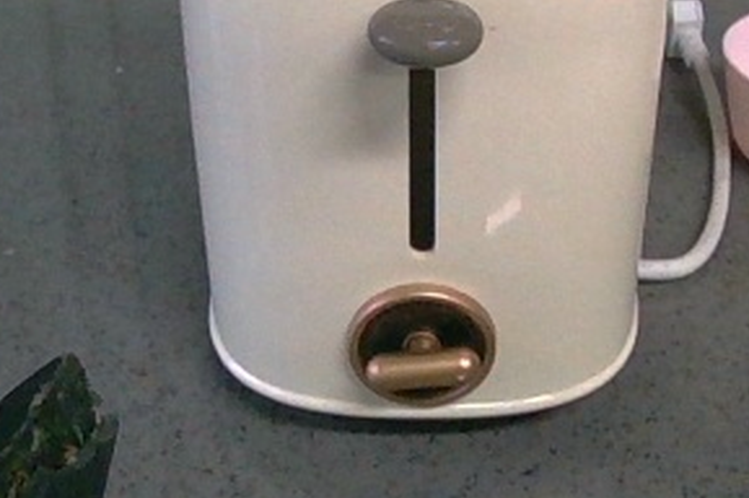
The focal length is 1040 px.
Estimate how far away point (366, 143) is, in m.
0.250
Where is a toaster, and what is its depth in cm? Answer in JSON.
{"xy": [426, 19], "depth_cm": 21.5}
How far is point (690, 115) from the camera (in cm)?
48.4
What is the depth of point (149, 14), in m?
0.599
